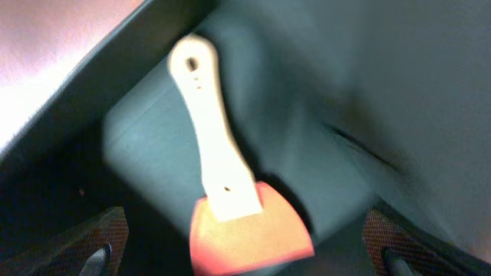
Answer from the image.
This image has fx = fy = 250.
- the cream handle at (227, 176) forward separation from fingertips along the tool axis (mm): 82
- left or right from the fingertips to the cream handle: left
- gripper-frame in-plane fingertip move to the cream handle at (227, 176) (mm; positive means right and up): -12, -31
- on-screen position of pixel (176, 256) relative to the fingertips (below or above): below
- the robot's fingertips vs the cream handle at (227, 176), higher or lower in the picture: lower
